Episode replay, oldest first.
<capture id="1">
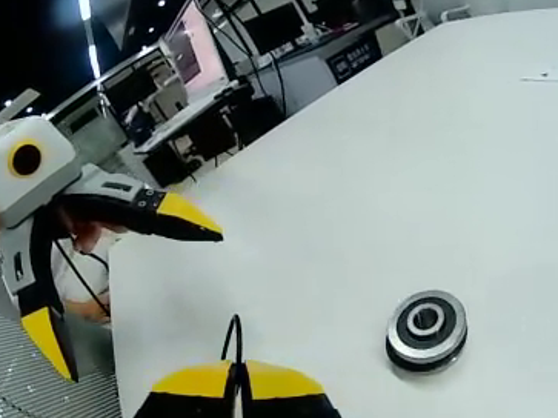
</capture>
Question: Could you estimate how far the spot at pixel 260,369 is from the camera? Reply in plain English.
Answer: About 9.9 cm.

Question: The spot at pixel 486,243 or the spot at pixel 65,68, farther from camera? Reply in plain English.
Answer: The spot at pixel 65,68.

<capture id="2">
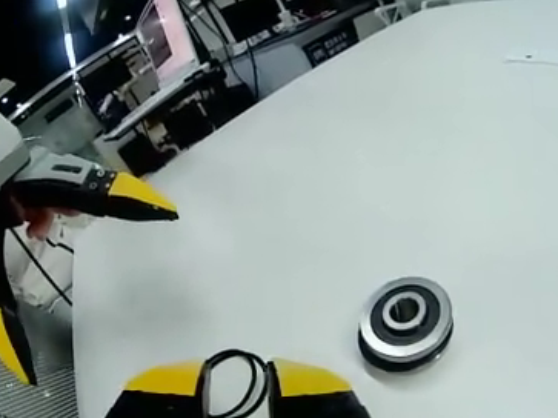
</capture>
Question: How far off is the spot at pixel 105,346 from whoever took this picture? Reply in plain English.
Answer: It's about 22.2 cm away.

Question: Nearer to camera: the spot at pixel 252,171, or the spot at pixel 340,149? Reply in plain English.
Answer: I'd say the spot at pixel 340,149.

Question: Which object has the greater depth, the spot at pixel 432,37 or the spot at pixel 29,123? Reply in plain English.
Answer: The spot at pixel 29,123, it's more distant.

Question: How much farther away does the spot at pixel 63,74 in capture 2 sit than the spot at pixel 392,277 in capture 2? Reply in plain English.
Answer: Looks like 373.1 cm.

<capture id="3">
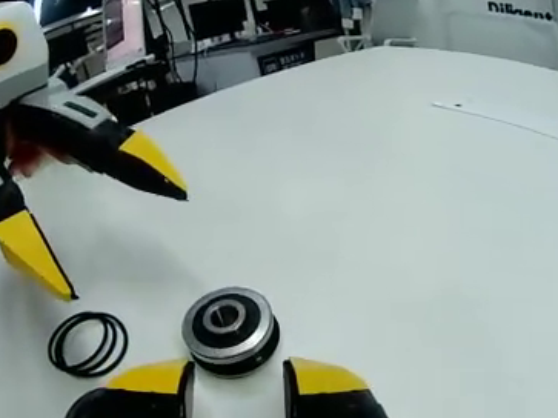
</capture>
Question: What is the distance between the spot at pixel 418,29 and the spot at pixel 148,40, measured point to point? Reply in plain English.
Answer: Looks like 201.5 cm.

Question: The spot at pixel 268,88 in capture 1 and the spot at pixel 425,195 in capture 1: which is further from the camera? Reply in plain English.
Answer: The spot at pixel 268,88 in capture 1 is further away.

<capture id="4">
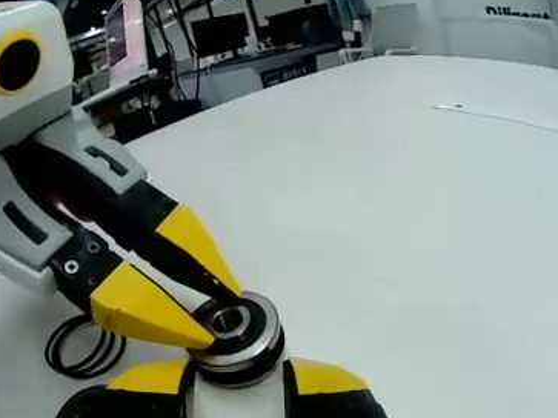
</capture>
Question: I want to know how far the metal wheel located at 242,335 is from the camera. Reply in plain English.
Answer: Its depth is about 12.5 cm.

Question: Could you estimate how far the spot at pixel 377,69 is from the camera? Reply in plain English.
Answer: Estimated at 73.0 cm.

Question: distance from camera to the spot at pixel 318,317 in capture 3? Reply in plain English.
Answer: It's about 15.6 cm away.

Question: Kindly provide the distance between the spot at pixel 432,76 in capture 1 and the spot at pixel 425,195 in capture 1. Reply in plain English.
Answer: They're about 34.5 cm apart.

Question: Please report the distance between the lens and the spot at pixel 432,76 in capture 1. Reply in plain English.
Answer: The spot at pixel 432,76 in capture 1 sits about 48.7 cm away.

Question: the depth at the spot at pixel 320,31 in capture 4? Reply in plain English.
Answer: 216.8 cm.

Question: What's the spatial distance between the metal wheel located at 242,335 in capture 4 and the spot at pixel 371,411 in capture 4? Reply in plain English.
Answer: Estimated: 6.5 cm.

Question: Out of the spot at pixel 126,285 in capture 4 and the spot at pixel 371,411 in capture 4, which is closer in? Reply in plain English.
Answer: The spot at pixel 371,411 in capture 4 is closer to the camera.

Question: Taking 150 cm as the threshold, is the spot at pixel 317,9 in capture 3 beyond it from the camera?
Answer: Yes

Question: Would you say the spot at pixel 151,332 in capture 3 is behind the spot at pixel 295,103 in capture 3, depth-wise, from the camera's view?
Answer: No

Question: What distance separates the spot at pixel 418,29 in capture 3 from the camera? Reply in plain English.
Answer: The depth is 188.8 cm.

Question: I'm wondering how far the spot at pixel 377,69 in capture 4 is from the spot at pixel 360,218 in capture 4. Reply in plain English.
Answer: 65.0 cm

